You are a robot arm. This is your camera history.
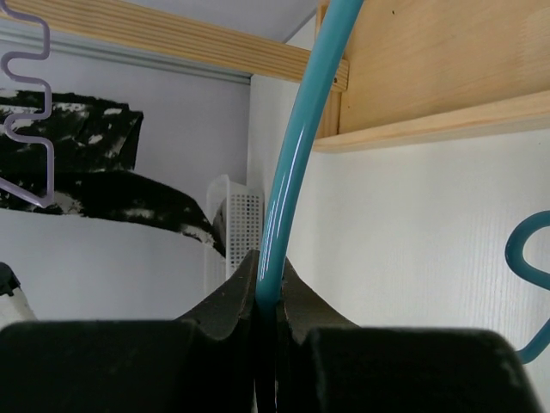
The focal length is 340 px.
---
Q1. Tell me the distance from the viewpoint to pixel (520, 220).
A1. It's roughly 28.4 cm from the lens.

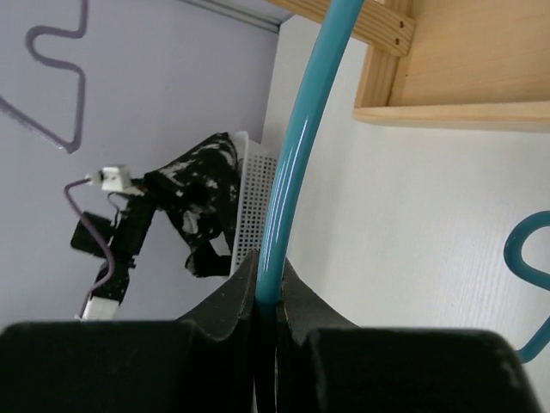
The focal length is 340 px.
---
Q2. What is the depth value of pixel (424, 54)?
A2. Close to 43.2 cm.

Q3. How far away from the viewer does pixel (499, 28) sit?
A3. It's roughly 34.3 cm from the lens.

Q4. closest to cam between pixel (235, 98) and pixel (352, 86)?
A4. It's pixel (352, 86).

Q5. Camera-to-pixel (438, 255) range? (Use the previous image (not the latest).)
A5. Close to 36.1 cm.

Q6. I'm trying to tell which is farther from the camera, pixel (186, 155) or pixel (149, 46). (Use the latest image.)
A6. Pixel (149, 46) is the more distant one.

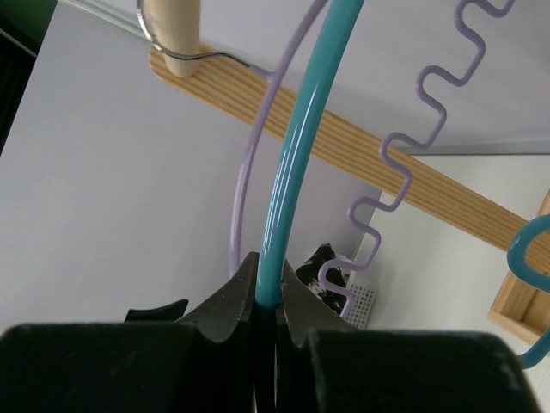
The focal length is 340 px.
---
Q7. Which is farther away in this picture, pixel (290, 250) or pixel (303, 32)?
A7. Pixel (290, 250), it's more distant.

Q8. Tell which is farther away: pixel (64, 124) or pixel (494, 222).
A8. Pixel (64, 124) sits farther back.

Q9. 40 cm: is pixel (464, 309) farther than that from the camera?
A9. yes

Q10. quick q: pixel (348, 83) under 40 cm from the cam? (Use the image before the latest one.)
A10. no

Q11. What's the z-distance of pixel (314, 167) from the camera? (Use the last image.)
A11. It's roughly 97.8 cm from the lens.

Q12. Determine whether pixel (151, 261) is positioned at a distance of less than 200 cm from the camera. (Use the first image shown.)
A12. yes

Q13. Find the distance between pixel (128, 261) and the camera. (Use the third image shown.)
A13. I'd estimate 89.1 cm.

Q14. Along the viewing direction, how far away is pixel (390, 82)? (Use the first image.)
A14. Roughly 43.2 cm from the viewpoint.

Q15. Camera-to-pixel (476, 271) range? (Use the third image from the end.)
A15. The depth is 31.9 cm.

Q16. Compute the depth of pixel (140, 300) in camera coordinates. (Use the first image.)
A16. That's 98.1 cm.

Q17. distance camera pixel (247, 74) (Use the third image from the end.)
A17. I'd say 103.6 cm.

